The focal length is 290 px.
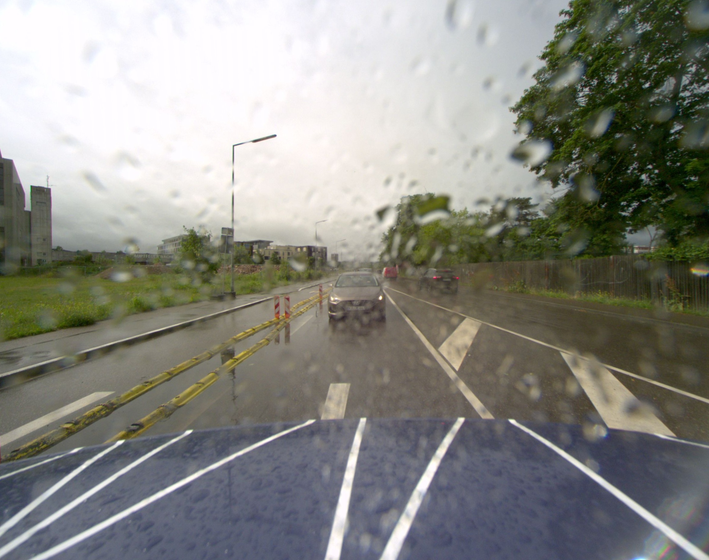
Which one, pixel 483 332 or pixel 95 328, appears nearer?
pixel 483 332

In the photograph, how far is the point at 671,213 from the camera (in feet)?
47.6

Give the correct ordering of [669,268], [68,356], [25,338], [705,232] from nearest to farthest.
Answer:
[68,356]
[25,338]
[669,268]
[705,232]

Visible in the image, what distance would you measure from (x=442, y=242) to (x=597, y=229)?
13574 millimetres

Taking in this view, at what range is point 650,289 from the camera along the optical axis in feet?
35.0

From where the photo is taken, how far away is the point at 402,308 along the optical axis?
1190cm

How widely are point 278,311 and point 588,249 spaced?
72114 mm

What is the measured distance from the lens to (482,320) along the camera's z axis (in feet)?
30.5

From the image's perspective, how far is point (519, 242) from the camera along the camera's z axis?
63.9 metres

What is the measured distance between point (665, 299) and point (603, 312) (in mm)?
1925

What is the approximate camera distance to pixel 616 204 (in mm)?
19077

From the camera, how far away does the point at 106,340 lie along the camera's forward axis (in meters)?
6.92

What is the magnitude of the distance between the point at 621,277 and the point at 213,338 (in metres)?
15.5

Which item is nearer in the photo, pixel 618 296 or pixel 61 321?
pixel 61 321

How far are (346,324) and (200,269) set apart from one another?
71.3 ft

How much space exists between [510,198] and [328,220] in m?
57.9

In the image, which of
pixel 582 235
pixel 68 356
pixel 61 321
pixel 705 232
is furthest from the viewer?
pixel 582 235

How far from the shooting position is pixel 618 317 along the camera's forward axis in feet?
31.1

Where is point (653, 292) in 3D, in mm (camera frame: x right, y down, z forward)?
(11316, 471, 10593)

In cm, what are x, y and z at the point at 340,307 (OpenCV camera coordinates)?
(-37, 80, 844)

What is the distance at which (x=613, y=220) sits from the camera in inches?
767

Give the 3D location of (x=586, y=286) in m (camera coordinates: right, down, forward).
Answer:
(11.13, 0.29, 13.50)

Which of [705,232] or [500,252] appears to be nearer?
[705,232]
